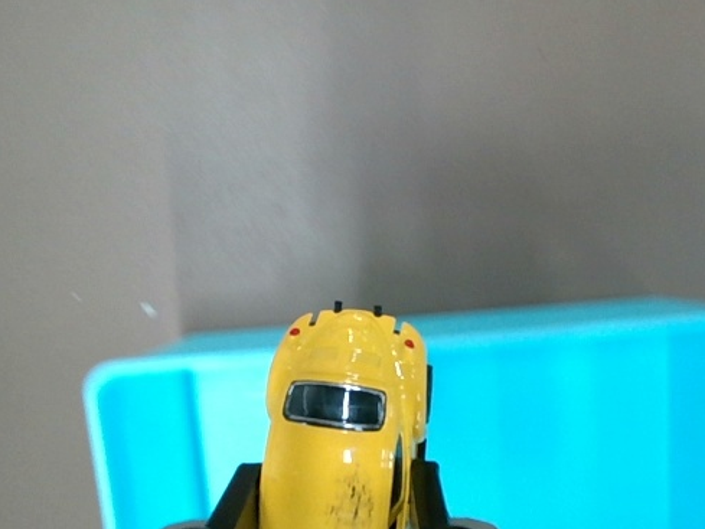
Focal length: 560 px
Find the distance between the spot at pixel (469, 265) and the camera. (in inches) 13.1 inches
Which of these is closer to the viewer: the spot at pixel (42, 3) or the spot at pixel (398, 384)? the spot at pixel (398, 384)
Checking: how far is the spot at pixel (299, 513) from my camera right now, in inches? 5.4 inches
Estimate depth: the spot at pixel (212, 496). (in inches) 13.4 inches
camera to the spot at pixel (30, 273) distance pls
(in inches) 12.9 inches
